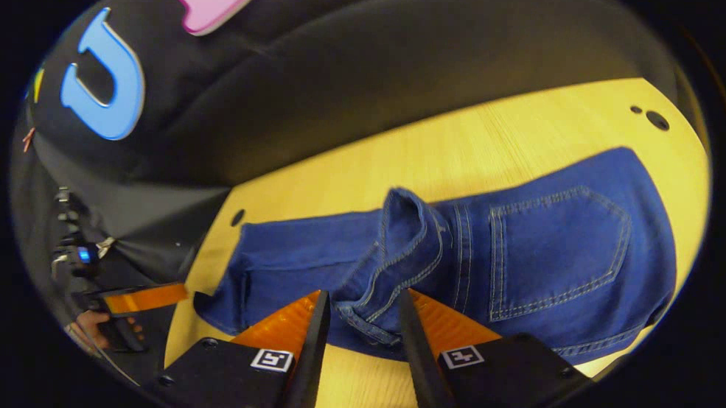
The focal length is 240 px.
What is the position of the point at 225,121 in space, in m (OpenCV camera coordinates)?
(-0.236, -0.158, 0.329)

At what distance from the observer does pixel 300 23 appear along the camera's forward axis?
183 mm

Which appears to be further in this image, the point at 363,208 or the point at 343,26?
the point at 363,208

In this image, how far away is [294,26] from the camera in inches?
7.33

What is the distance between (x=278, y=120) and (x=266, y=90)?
0.226ft

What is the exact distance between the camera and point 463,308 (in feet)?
0.523

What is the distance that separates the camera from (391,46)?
0.725 ft

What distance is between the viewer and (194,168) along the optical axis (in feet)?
1.494

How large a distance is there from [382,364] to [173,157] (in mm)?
587

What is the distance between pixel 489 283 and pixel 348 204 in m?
0.229

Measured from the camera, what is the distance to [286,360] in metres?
0.067

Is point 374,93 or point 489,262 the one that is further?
point 374,93

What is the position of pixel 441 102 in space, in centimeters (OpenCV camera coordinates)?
(12.0, -17.1, 31.0)

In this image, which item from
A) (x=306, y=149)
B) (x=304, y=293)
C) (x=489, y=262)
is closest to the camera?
(x=489, y=262)

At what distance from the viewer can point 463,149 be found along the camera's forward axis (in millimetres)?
285

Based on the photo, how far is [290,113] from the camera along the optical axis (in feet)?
1.084

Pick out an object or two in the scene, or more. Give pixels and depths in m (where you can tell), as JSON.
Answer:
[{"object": "jeans", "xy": [545, 251], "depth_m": 0.141}, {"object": "worktop", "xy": [472, 141], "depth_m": 0.283}, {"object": "waistband", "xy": [391, 251]}]

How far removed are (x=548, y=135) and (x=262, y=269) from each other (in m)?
0.452
